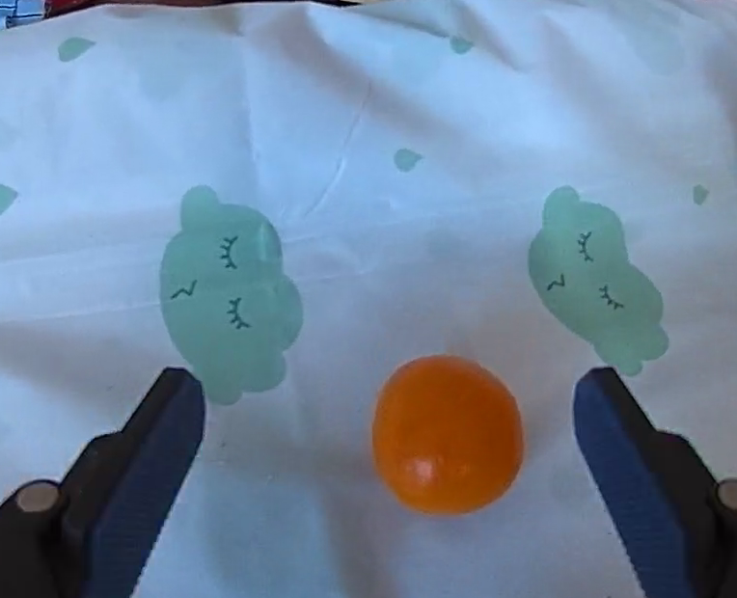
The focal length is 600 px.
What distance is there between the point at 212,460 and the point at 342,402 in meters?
0.039

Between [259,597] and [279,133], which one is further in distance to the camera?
[279,133]

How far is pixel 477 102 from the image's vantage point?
18.9 centimetres

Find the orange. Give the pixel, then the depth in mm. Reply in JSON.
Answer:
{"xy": [447, 448], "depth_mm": 129}

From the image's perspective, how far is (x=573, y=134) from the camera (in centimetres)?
19.2

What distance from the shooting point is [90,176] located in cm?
17.9

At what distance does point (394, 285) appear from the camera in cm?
18.5

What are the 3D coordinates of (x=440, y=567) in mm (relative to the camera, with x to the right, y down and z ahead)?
(17, 66, 133)

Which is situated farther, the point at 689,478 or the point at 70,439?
the point at 70,439

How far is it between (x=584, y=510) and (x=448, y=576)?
3.9cm

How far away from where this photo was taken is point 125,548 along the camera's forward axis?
77 millimetres

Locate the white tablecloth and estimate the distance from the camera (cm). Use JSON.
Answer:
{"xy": [307, 160], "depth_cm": 18.5}

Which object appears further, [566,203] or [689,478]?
[566,203]

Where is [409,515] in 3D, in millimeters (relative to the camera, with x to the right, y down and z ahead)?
(10, 55, 142)

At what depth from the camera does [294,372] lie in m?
0.169

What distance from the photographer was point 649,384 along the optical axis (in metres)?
0.165

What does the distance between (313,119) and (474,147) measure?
54 mm

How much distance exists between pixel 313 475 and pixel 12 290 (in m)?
0.115

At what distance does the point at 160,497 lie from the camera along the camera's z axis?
0.091 m
